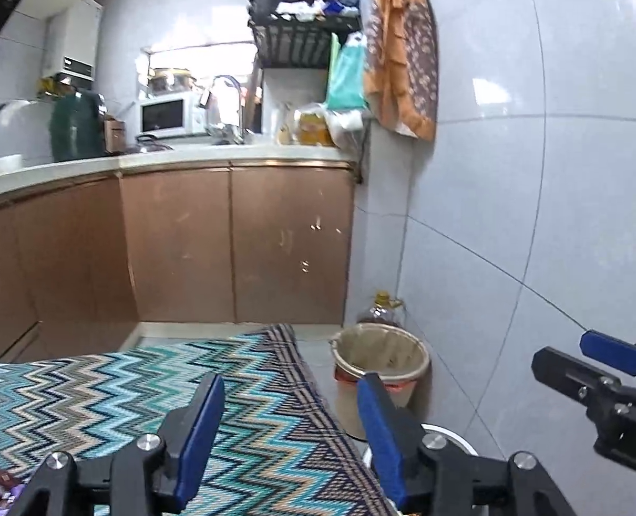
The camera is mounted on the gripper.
need distance the point at (319,177) to the liner at pixel (380,362)
Measure in centimetres. -> 68.2
Checking: how far is the liner at pixel (380,362) from my camera right now, in centimetres? -> 98.0
The zigzag rug at pixel (128,414) vs the point at (420,158), which is nearer the lens? -> zigzag rug at pixel (128,414)
The point at (288,398) — depth, in centimetres? -> 39.3
Is the point at (319,177) or is the point at (464,265) the farther one from the camera? -> point at (319,177)
How far away from the viewer does the point at (314,73) sit, in centimetres? -> 155.4
What depth would a depth sensor at the camera report for the point at (352,260), in centimetres? -> 124.2
